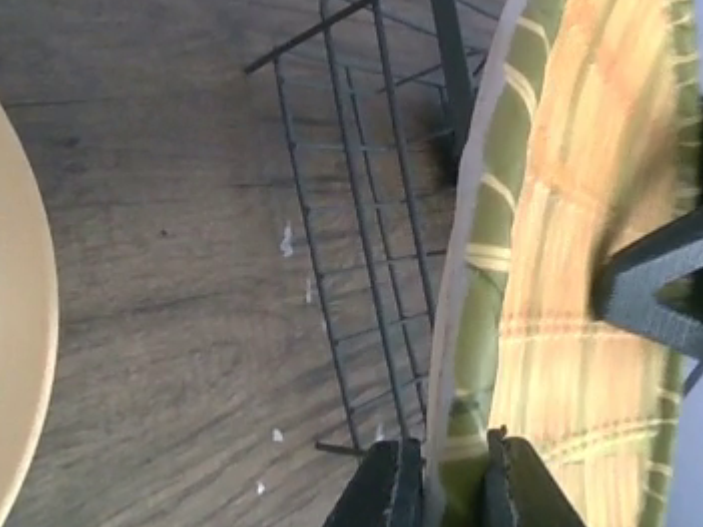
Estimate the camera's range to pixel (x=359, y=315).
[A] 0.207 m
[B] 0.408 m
B
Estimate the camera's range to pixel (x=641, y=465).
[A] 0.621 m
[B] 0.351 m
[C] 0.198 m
C
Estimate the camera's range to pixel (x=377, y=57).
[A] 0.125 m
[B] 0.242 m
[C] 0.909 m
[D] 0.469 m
D
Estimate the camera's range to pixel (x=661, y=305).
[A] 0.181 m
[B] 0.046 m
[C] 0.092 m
A
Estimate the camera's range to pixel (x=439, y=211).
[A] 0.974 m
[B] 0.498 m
B
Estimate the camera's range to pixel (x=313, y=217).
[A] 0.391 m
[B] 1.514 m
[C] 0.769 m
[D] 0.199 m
A
